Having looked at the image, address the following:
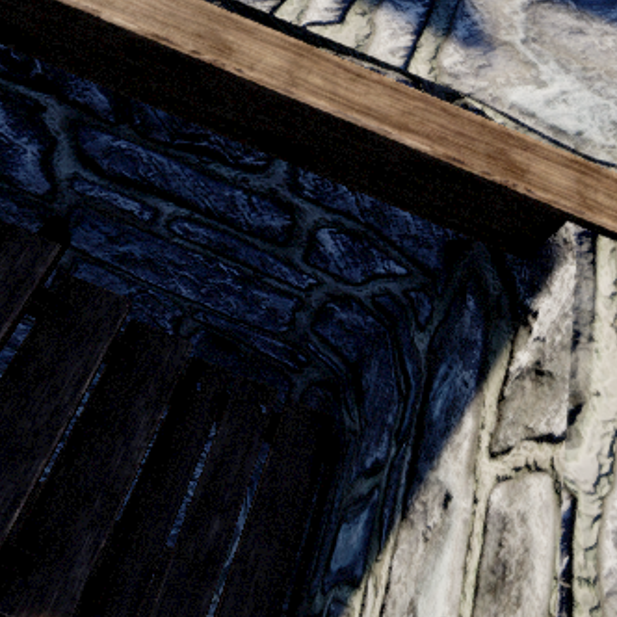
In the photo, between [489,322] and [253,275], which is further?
[253,275]

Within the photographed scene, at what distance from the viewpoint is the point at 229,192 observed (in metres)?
2.37

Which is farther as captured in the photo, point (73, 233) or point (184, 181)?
point (73, 233)

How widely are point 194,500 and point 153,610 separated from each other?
1.61 feet

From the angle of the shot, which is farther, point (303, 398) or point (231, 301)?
point (303, 398)

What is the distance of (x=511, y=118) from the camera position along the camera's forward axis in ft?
5.87

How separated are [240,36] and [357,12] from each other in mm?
451

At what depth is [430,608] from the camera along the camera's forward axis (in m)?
1.53

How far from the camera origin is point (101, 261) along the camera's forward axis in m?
3.05

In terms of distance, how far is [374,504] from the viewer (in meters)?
2.25

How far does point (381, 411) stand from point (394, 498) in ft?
2.00

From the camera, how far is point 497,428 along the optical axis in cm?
160

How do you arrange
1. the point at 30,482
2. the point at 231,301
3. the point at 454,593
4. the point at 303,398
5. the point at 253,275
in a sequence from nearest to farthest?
the point at 454,593, the point at 30,482, the point at 253,275, the point at 231,301, the point at 303,398

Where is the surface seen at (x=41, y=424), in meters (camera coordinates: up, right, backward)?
(-0.48, -1.11, -2.35)

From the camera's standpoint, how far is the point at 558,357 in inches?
57.3

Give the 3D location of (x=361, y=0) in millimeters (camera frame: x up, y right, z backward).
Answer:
(947, 154, -1878)

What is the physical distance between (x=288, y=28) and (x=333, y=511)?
202 cm

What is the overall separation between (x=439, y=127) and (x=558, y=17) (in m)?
0.88

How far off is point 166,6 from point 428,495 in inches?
61.9

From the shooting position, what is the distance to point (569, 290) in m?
1.54

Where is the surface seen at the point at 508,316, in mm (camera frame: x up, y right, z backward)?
(-27, 577, -1813)

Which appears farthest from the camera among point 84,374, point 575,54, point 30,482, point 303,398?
point 303,398

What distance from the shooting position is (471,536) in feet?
4.90
